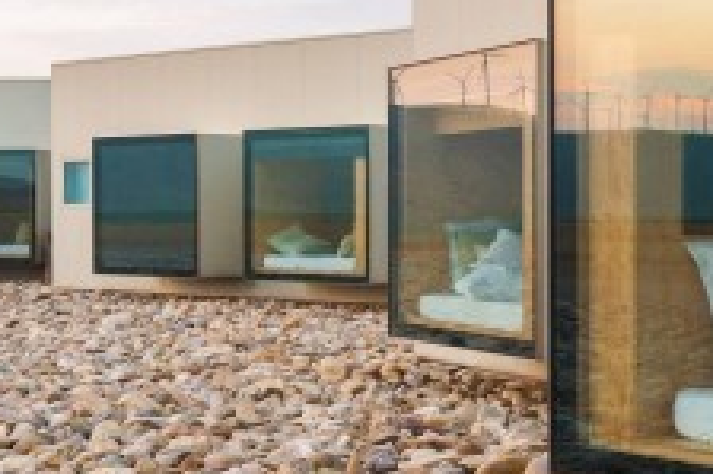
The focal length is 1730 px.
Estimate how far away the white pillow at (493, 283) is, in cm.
917.2
